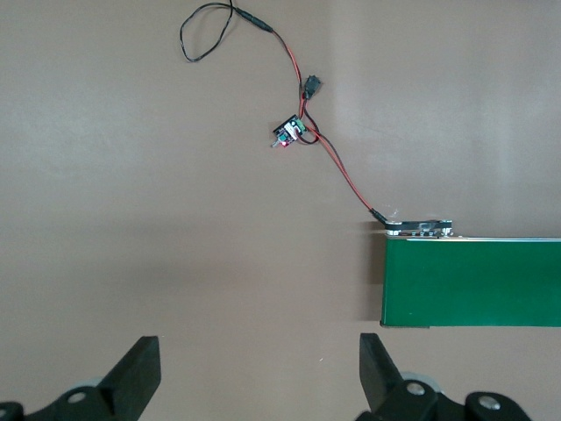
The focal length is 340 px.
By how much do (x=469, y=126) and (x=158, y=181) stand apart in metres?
0.56

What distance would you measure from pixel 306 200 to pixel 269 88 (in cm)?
20.5

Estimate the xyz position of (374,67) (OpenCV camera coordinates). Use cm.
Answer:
(15.7, -25.1, 58.0)

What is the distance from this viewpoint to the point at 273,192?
61.0cm

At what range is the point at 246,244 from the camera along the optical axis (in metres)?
0.62

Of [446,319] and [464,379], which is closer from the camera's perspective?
[446,319]

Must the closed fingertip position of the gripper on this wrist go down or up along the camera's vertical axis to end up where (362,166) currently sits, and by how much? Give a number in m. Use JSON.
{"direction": "up", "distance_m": 0.148}

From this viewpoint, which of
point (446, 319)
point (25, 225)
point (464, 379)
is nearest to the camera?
point (446, 319)

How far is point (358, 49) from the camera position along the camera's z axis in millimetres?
576

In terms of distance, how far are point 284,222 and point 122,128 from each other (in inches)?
12.97

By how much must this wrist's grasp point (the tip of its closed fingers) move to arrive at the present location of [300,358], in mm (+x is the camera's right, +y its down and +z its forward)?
(43, 215, 488)

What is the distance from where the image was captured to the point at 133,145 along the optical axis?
1.955 feet

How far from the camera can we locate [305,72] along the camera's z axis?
1.907 ft

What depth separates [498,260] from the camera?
556 millimetres

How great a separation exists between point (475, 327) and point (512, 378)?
0.13 m

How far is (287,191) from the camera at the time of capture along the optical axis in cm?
61.0

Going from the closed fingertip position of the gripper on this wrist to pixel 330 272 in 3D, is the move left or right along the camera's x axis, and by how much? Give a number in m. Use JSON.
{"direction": "right", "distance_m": 0.098}

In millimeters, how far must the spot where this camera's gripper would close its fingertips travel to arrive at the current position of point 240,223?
460

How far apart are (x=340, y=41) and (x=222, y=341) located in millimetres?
582

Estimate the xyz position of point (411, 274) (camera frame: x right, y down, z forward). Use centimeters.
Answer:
(21.2, 9.9, 56.0)

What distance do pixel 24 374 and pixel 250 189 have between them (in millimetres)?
564

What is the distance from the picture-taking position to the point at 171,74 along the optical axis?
0.58 metres

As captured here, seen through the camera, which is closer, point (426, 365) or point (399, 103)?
point (399, 103)

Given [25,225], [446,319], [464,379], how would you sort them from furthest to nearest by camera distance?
[464,379] > [25,225] > [446,319]

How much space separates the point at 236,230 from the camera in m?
0.62

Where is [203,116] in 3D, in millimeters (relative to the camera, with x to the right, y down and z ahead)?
(-139, -171, 590)

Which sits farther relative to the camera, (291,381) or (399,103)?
(291,381)
